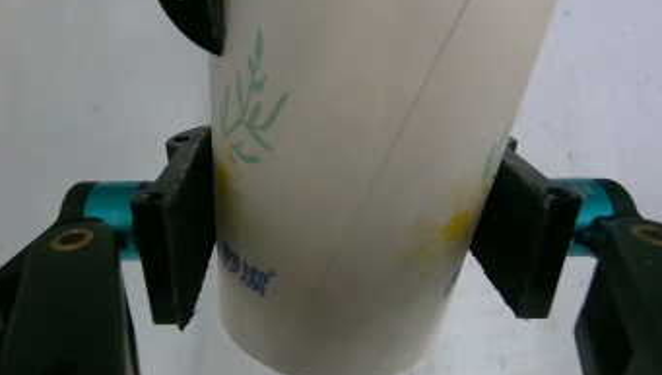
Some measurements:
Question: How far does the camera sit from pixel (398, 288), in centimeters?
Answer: It's 7.0 centimeters away.

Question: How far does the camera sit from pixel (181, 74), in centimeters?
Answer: It's 18.1 centimeters away.

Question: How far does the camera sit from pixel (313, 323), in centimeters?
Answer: It's 7.2 centimeters away.

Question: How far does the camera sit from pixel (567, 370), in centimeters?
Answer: It's 22.4 centimeters away.

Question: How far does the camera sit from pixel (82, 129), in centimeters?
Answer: It's 16.4 centimeters away.

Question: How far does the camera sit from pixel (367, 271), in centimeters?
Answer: It's 6.7 centimeters away.

